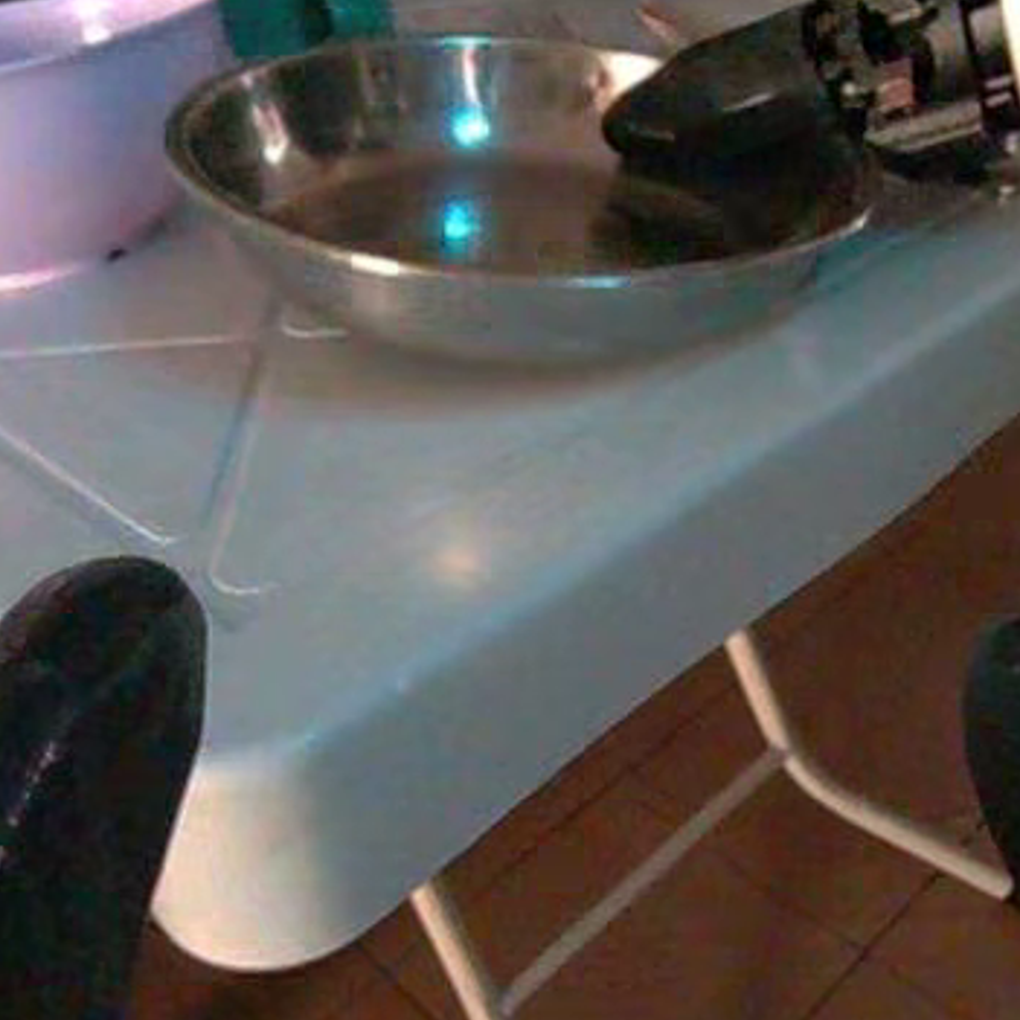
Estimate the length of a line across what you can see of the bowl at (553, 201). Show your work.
Physical size ≈ 15.1 cm
Edges: (184, 180), (862, 220)
Size in pixels = √((862 - 184)² + (220 - 180)²) = 679 px
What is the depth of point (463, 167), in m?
0.344
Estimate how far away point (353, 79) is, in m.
0.336
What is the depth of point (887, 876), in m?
0.966
